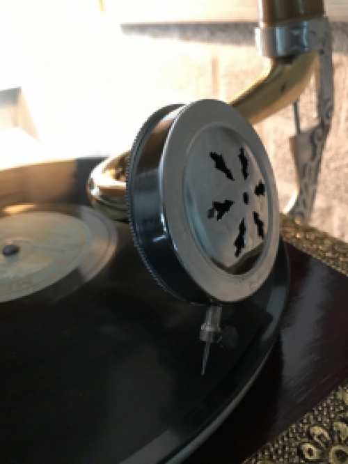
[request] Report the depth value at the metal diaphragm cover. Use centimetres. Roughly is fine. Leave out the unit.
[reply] 20
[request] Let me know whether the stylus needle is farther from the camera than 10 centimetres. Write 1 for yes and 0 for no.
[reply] 1
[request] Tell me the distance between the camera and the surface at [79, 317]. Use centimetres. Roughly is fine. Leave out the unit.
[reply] 25
